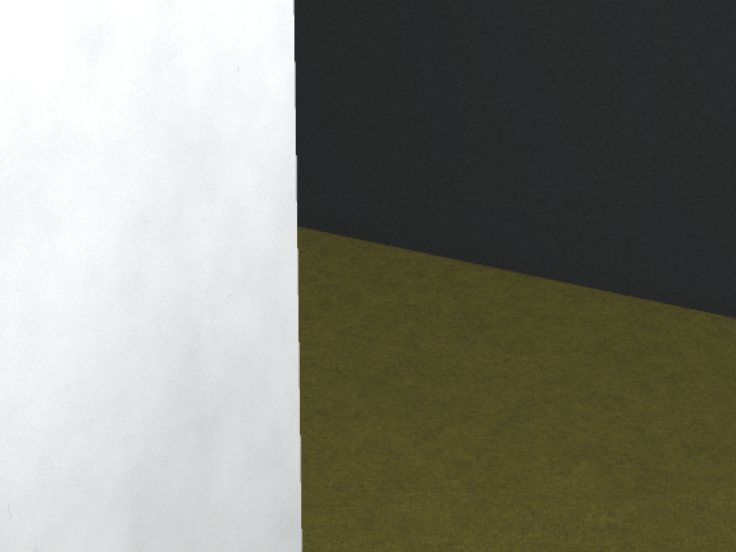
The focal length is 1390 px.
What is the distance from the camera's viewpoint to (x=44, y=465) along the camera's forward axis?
34.5cm

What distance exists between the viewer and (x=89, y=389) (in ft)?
1.172

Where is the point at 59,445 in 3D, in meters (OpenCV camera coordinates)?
(-0.078, 0.043, 0.349)

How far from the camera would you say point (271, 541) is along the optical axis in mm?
461

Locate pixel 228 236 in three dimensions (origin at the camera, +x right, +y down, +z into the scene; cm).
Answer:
(-4.1, -1.2, 40.7)

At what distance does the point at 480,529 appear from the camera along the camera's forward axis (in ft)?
8.896

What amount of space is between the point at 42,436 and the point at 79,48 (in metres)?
0.095

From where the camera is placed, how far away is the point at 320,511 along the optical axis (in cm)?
277.7

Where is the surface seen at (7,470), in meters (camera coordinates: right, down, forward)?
(-0.086, 0.047, 0.333)

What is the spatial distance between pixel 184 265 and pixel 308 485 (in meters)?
2.531

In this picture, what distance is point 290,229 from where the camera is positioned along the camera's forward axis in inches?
17.33

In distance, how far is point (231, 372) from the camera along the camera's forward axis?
0.420m

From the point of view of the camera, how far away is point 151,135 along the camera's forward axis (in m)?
0.365

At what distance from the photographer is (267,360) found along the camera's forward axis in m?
0.440
